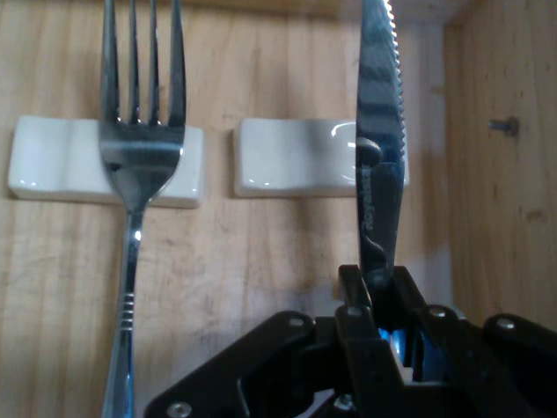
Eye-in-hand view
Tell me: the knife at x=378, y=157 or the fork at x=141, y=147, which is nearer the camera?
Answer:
knife
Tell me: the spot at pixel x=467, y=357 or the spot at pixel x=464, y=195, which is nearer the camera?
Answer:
spot at pixel x=467, y=357
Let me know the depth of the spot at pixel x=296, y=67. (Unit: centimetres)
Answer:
25
